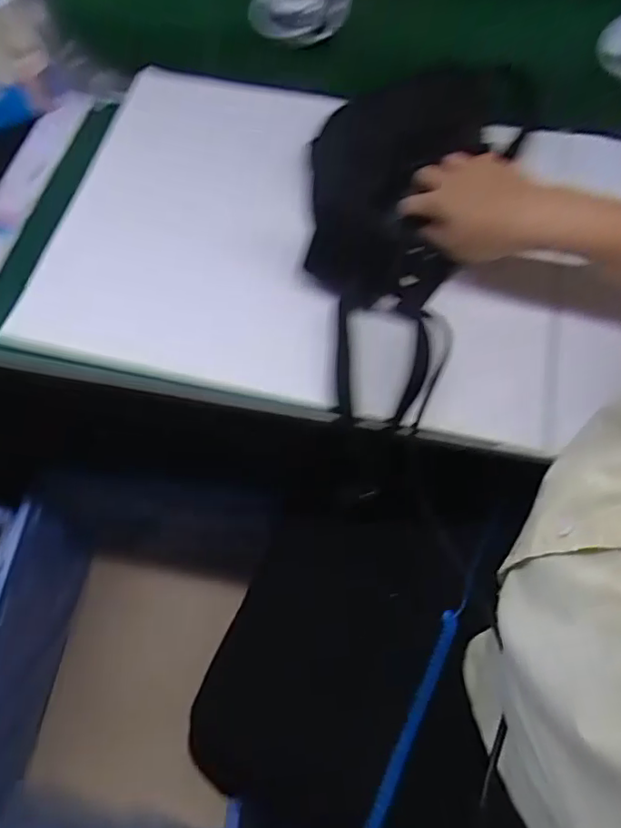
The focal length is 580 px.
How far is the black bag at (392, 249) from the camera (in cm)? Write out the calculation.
Edges: (493, 68), (345, 419)
Real span ≈ 35.2 cm
Apparent span = √((493 − 345)² + (419 − 68)²) = 381 px
Distance from the camera = focal length × real span ÷ apparent span = 580 × 35.2 ÷ 381 = 53.6 cm
